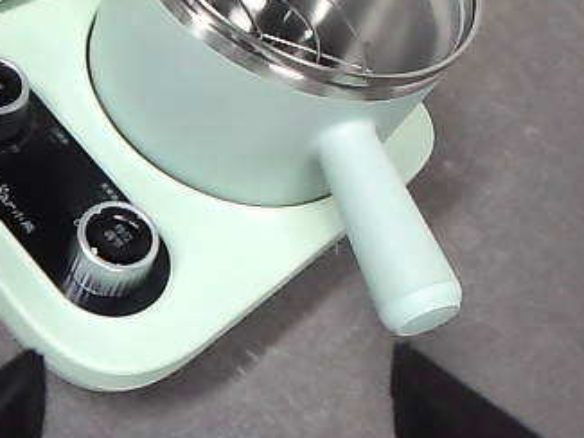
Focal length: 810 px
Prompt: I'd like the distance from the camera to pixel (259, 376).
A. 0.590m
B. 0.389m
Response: B

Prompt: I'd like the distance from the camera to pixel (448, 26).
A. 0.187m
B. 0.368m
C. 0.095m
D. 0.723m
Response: B

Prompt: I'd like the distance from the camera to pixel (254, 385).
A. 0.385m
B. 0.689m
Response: A

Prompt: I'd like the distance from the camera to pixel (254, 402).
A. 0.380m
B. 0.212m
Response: A

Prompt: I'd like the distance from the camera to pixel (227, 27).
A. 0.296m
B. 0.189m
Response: A

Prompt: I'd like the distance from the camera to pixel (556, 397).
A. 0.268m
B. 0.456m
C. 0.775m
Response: B

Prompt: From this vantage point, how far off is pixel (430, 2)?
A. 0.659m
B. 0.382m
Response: B

